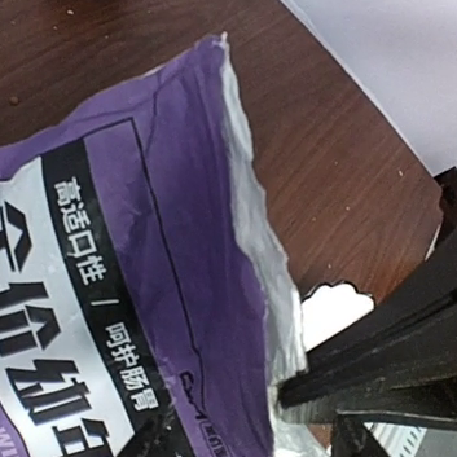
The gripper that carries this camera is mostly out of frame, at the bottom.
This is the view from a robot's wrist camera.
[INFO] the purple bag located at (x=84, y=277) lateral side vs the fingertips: left
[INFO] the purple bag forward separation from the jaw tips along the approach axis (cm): 5.0
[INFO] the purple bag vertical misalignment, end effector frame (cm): 1.1 up
